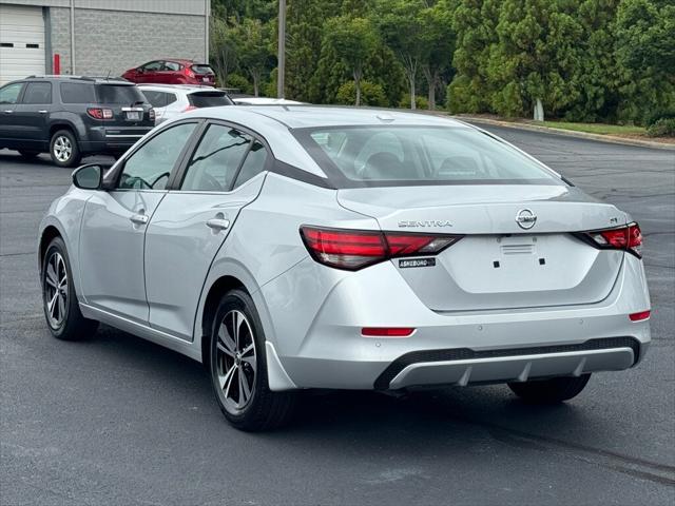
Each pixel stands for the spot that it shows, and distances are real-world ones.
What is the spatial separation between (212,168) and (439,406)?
5.97 ft

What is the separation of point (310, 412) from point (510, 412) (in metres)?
1.10

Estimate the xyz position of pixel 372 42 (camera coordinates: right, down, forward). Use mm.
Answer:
(1525, -9081, 53562)

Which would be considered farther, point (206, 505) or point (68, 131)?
point (68, 131)

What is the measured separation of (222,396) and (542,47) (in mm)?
39133

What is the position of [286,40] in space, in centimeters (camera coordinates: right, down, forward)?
(-238, -990, 5784)

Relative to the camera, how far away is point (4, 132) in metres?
25.8

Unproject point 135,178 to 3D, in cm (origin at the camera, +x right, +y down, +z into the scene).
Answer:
(-124, -46, 762)

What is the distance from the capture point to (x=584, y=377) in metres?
6.71

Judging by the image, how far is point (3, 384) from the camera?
7.18 m

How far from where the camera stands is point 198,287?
21.4ft

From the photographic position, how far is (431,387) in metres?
5.66

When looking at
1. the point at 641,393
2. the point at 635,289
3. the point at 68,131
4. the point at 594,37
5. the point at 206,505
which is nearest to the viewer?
the point at 206,505

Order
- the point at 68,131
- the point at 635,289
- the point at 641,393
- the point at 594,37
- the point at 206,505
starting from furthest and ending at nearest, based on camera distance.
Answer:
the point at 594,37 → the point at 68,131 → the point at 641,393 → the point at 635,289 → the point at 206,505

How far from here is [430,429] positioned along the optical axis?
639 cm

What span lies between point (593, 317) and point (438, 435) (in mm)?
1027

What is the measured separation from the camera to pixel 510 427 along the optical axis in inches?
255

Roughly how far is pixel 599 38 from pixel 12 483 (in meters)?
40.6

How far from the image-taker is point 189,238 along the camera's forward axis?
260 inches

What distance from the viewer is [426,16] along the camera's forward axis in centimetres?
5128

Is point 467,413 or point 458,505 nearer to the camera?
point 458,505

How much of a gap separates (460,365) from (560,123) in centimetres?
3838
